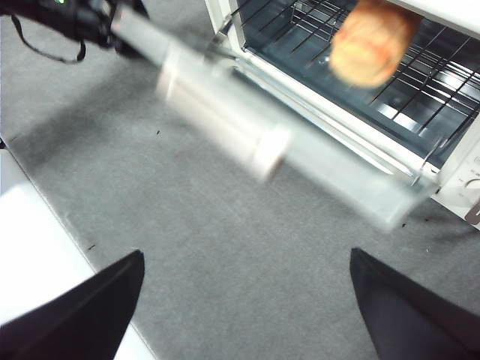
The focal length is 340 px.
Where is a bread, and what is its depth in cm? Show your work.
Pixel: (372, 40)
Edge pixels: (340, 28), (401, 58)
Apparent span = √((401 − 340)² + (58 − 28)²) = 68 px
True span ≈ 5.7 cm
Depth = focal length × true span / apparent span = 340 × 5.7 / 68 = 28.5 cm
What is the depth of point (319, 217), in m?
0.35
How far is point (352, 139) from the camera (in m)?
0.36
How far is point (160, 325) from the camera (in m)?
0.33
